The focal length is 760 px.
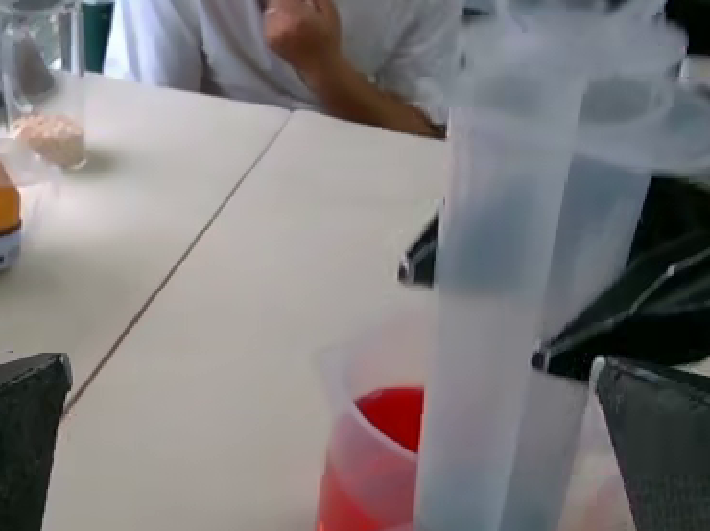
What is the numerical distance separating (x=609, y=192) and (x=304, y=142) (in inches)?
23.40

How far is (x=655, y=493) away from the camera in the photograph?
90mm

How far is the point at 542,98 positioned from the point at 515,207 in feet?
0.06

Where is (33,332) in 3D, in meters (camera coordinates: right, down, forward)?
(-0.182, 0.038, 0.410)

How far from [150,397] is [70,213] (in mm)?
204

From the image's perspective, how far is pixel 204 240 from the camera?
20.70 inches

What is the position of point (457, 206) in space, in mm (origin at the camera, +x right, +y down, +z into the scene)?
(18, -11, 141)

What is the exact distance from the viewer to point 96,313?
435 mm

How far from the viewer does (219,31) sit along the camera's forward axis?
38.84 inches

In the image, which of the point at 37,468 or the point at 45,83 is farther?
the point at 45,83

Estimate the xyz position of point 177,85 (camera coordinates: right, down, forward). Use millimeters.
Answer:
(-238, -242, 1012)

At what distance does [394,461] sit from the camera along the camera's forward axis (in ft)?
0.80

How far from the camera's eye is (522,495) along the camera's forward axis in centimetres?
17.4

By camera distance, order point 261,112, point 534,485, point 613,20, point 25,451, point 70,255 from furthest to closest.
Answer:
point 261,112 → point 70,255 → point 534,485 → point 613,20 → point 25,451

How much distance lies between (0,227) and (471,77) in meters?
0.37

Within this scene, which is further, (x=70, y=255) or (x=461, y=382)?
(x=70, y=255)

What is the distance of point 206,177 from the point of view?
1.994 ft

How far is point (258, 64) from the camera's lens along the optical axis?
3.316ft

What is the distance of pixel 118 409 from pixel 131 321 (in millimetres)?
76

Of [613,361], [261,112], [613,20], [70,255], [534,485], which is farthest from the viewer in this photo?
[261,112]

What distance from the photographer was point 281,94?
1040 mm

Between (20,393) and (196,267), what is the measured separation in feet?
1.38
